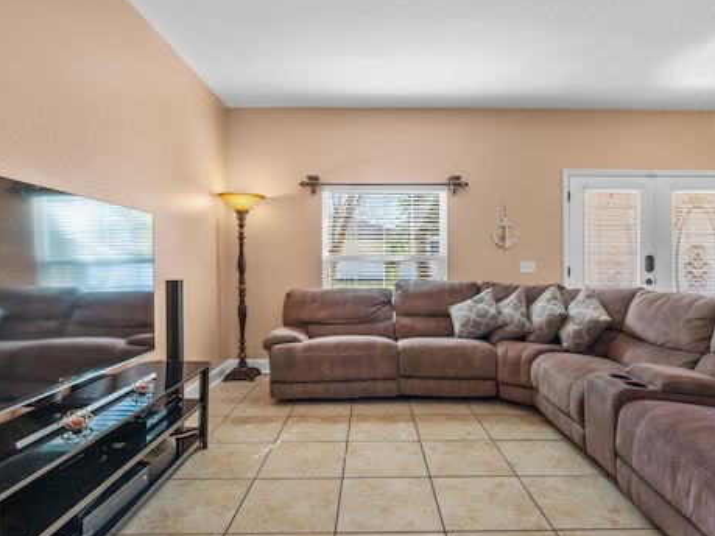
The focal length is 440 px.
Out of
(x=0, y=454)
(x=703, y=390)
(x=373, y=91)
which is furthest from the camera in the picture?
(x=373, y=91)

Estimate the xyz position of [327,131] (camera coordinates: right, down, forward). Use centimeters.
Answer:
(-30, -143, 459)

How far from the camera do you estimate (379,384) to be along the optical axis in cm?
360

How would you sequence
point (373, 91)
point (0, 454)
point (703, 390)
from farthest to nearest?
point (373, 91) → point (703, 390) → point (0, 454)

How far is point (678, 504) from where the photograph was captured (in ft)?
5.43

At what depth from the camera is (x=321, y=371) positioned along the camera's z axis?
3556mm

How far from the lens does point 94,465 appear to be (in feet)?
5.94

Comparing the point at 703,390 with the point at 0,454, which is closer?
the point at 0,454

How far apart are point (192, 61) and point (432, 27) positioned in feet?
6.31

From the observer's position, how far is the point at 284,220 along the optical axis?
462cm

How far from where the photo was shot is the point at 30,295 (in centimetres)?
167

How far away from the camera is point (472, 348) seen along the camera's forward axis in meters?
3.58

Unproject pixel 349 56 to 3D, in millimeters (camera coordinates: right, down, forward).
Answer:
(-57, -1647, 3399)

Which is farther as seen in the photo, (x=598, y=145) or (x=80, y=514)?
(x=598, y=145)

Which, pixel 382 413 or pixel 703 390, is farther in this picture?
pixel 382 413

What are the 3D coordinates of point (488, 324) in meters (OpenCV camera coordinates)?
(1.15, 0.50, 3.82)

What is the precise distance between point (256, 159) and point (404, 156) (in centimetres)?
155

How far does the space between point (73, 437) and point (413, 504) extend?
1.47 metres

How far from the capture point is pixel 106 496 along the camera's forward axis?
1.89 meters

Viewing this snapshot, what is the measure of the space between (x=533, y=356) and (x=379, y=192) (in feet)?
7.34

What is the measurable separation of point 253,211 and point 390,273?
1586 mm

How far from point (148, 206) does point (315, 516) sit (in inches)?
85.9

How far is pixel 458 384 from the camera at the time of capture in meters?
3.55
